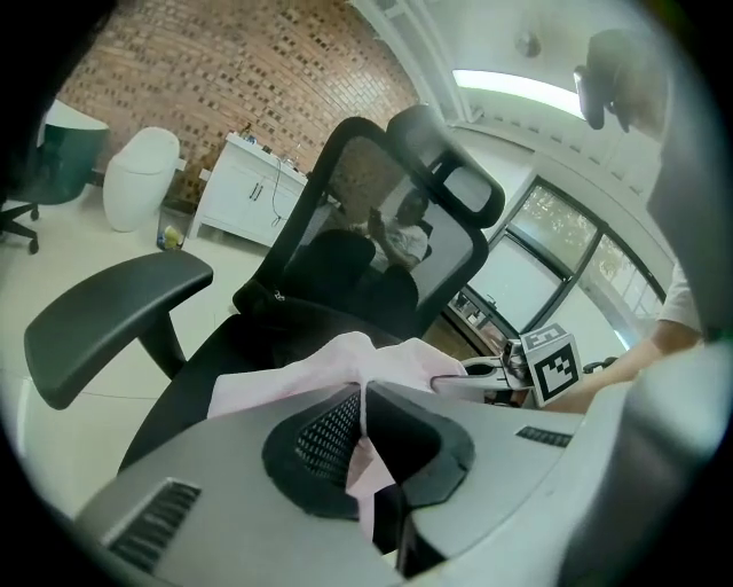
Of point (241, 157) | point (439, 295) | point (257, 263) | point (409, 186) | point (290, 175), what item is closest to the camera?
point (409, 186)

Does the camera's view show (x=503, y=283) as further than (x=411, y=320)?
Yes

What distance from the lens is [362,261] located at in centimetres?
37.5

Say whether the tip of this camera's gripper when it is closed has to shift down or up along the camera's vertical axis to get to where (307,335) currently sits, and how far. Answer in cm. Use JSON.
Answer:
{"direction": "down", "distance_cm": 3.5}

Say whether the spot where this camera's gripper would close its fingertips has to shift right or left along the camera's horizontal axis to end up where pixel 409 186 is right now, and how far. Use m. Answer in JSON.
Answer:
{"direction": "right", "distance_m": 0.097}

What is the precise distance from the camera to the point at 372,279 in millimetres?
392

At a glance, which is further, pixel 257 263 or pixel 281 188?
pixel 257 263

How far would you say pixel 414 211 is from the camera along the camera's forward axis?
39.2 cm

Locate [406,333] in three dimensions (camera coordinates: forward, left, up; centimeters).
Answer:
(44.0, -10.4, -10.6)

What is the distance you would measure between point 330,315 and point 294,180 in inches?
48.63

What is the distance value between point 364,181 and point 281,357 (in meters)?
0.414

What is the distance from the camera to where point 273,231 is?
1.281m

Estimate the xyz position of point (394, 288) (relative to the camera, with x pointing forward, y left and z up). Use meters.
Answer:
(0.412, -0.068, 0.010)

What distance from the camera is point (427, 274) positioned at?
43.3cm

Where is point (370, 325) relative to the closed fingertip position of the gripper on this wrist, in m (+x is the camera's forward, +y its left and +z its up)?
(0.290, -0.002, -0.022)

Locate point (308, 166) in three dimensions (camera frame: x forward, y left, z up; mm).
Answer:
(1462, 573, 1258)

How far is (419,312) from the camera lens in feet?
1.454

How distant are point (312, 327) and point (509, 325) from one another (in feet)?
6.406

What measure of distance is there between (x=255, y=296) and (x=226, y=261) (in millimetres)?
1127

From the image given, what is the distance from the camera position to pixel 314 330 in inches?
13.67

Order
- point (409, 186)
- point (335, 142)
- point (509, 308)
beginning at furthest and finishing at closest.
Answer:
point (509, 308) > point (409, 186) > point (335, 142)

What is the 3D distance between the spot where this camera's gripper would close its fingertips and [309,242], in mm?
291

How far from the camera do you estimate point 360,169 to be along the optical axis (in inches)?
13.04

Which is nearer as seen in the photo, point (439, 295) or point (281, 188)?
point (439, 295)

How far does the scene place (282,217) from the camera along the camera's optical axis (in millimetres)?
1236

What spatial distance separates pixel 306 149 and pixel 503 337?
268.7cm

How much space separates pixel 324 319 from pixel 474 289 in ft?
6.265
